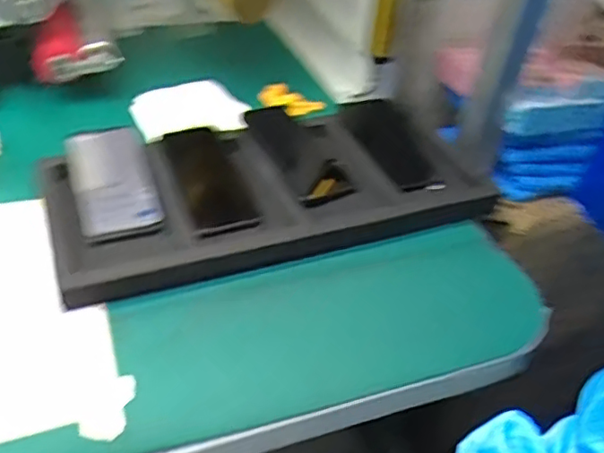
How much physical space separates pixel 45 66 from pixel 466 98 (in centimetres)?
58.1

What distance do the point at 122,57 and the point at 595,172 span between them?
0.644 m

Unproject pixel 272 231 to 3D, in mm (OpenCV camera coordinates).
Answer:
(-30, 5, 609)

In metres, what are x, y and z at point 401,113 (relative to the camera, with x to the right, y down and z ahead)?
(0.132, -0.149, 0.782)

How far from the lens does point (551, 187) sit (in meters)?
0.801

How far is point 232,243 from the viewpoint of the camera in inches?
23.40

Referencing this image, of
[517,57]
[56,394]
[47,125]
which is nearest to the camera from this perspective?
[56,394]

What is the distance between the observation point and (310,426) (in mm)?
494

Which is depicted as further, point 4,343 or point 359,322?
point 359,322

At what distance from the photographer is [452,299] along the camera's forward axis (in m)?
0.610

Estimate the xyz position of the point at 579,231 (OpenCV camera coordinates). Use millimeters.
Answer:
(308, 5, 659)

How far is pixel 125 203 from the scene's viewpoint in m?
0.634

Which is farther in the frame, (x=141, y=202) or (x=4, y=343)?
(x=141, y=202)

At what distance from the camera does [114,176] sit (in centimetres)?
66.3

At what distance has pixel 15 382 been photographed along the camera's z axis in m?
0.493

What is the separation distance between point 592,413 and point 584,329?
339 mm

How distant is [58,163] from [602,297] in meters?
0.616

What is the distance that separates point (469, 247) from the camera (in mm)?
613

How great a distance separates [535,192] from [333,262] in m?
0.354

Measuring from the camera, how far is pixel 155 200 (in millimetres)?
639

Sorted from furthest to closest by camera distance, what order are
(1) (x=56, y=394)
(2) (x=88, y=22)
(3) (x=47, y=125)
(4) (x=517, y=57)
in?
1. (2) (x=88, y=22)
2. (3) (x=47, y=125)
3. (4) (x=517, y=57)
4. (1) (x=56, y=394)

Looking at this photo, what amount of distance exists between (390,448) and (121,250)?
0.775 m

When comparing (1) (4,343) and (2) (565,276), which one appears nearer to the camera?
(1) (4,343)
